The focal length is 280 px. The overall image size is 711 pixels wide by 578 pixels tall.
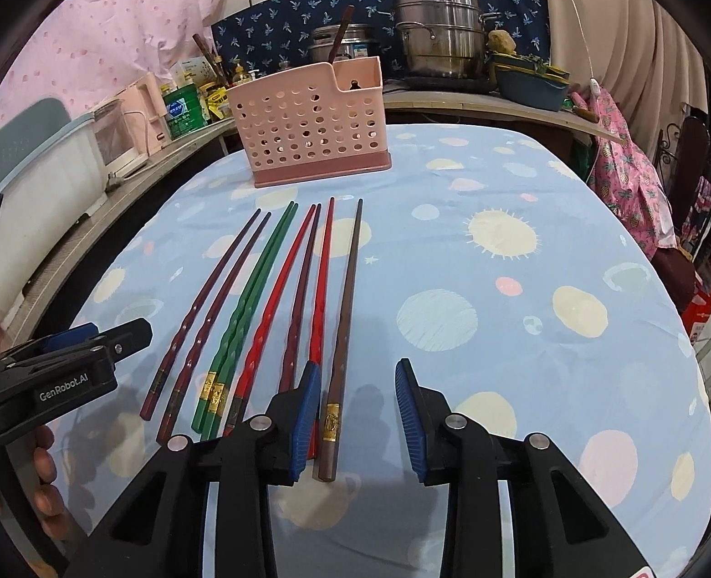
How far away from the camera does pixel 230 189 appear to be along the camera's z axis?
37.0 cm

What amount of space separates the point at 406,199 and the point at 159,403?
0.903 ft

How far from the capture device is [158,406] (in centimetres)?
14.8

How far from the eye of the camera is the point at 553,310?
0.154m

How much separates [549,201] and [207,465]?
0.340 meters

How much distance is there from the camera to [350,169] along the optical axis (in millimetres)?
330

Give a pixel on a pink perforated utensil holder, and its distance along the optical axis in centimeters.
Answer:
[311, 126], 28.9 centimeters

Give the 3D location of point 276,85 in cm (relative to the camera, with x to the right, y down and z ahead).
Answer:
(-9.0, -23.1, 25.0)

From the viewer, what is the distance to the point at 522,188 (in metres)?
0.260

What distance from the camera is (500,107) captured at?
49.7 cm

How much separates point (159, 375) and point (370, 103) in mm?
333

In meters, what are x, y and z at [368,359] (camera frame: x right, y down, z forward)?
(0.007, 0.040, 0.156)

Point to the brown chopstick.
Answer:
[347,312]

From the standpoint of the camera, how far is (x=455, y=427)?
7.1cm

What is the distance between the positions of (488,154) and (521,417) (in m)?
0.358

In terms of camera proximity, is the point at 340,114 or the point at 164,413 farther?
the point at 340,114

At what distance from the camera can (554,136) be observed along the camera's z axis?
574 millimetres

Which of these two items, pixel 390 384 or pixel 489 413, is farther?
pixel 390 384

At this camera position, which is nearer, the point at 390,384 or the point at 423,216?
the point at 390,384
